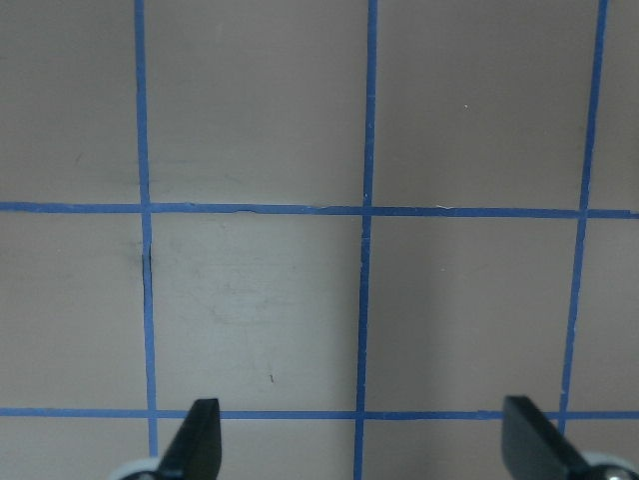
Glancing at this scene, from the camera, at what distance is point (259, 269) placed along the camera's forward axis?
512 mm

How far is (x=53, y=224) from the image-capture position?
500 mm

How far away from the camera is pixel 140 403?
53.0cm

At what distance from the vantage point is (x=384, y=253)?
1.683ft

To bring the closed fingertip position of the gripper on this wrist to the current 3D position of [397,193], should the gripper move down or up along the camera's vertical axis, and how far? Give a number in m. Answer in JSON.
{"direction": "up", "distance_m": 0.108}

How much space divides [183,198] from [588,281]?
46.2 cm

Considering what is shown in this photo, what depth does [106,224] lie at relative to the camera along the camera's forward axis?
50.1 cm

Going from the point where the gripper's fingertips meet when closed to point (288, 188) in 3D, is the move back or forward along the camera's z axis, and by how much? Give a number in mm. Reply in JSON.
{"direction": "forward", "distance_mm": 340}

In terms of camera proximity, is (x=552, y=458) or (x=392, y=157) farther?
(x=392, y=157)

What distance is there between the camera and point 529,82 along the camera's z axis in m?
0.491

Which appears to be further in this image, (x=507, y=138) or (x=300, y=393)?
(x=300, y=393)

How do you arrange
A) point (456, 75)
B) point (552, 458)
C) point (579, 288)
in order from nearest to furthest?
1. point (552, 458)
2. point (456, 75)
3. point (579, 288)

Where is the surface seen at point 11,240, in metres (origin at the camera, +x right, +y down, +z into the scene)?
(-0.340, 0.001, 0.501)

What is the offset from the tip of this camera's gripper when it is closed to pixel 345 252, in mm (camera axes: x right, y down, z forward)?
(13, -44, 351)

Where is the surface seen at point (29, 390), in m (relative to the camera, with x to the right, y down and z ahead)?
(-0.336, 0.173, 0.525)

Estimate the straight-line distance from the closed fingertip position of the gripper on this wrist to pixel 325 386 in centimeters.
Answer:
38.9

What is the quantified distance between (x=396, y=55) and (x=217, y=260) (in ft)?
0.957

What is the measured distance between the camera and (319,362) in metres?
0.529

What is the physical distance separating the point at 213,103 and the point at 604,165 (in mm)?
429

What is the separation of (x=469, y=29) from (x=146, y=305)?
1.502 ft

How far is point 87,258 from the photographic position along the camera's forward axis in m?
0.506

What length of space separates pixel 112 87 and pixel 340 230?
0.931 feet

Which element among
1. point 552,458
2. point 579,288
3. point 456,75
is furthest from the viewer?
point 579,288

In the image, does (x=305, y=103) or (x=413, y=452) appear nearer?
(x=305, y=103)

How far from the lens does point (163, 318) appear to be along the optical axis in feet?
1.697

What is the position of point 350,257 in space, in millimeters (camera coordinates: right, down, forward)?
(30, 20, 513)

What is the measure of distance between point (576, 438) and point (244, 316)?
0.420m
